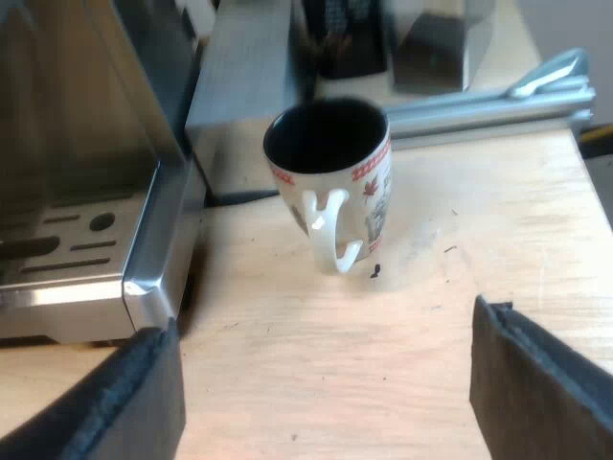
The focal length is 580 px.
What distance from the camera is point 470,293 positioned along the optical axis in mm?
391

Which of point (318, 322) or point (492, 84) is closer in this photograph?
point (318, 322)

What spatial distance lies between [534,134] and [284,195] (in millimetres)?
237

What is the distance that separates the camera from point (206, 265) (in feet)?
1.505

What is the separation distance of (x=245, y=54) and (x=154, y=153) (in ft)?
0.413

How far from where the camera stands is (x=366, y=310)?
0.398 meters

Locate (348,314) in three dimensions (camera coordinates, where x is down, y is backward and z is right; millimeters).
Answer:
(51, -399, 22)

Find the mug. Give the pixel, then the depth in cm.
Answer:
[335, 181], 35.4 cm

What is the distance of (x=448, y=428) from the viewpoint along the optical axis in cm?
32.9

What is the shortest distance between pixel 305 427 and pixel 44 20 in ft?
1.021

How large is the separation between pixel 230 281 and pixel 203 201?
0.076 metres

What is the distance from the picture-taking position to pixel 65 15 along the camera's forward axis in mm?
385

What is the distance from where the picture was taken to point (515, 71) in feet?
1.780

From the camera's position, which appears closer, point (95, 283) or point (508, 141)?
point (95, 283)

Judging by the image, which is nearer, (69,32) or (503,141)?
(69,32)

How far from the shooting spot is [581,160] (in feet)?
1.512

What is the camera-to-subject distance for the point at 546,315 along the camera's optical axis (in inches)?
14.48

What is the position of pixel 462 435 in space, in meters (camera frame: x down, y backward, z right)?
(0.108, -0.325, 0.081)
